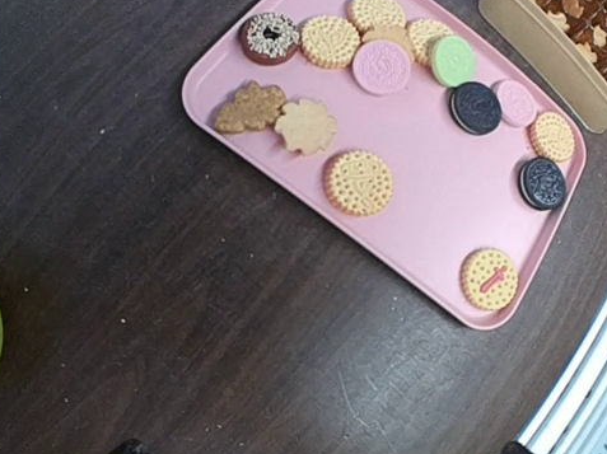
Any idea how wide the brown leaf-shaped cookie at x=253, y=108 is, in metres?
Around 0.047 m across.

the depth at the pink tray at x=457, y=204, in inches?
Maybe 12.6 in.

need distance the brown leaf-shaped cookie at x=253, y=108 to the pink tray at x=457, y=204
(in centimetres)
About 17.0 cm apart.

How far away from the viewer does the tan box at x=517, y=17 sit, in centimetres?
The tan box at x=517, y=17 sits about 32.0 cm away.

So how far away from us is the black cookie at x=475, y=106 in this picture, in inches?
Maybe 12.6 in.

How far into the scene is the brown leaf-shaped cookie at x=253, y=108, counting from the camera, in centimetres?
The brown leaf-shaped cookie at x=253, y=108 sits about 29.2 cm away.

